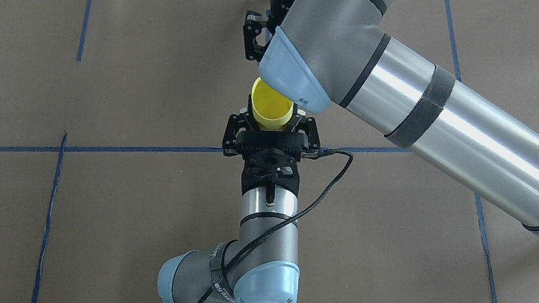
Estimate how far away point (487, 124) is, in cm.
39.7
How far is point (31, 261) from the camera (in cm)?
81.7
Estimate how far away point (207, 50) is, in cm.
98.0
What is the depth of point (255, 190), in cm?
58.7
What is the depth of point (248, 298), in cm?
52.2
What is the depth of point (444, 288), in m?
0.803
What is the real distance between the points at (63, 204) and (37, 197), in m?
0.052
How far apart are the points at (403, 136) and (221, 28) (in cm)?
71.3
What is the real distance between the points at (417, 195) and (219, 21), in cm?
56.9
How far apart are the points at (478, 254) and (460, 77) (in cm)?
38.3
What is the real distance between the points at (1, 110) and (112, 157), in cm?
26.4
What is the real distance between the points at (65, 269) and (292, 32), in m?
0.628
